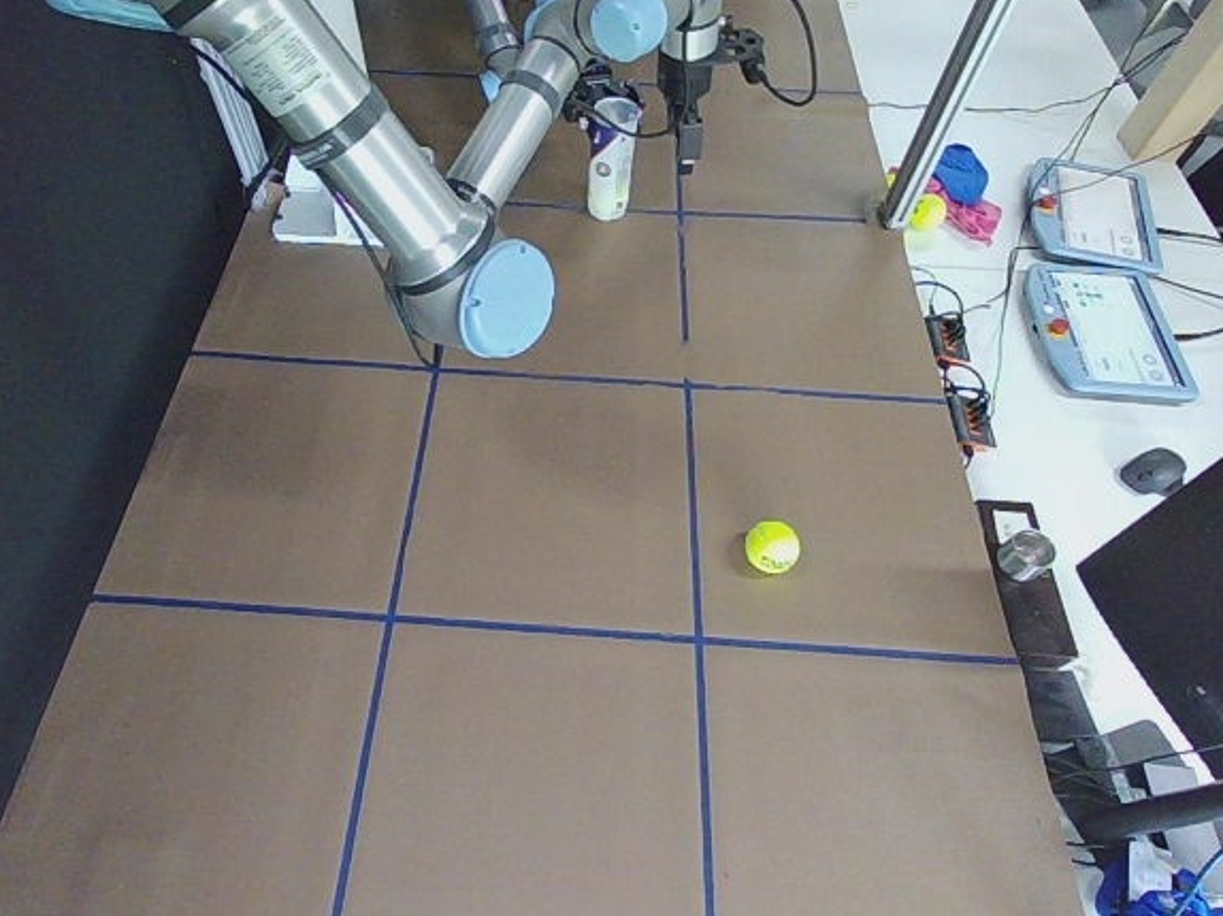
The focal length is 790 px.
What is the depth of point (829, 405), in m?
1.214
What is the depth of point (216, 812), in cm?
89.3
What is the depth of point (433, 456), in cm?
115.9
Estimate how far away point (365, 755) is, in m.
0.928
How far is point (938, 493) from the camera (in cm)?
112.5
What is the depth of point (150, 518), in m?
1.102
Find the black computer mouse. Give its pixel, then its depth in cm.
(1153, 471), 123.2 cm
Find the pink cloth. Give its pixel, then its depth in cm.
(981, 220), 157.3 cm
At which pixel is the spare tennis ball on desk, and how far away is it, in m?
(930, 211), 1.548 m
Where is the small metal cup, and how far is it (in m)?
(1023, 554), 1.079 m
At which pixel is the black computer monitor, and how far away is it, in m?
(1160, 582), 0.884 m
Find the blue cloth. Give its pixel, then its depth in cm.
(959, 169), 167.1 cm
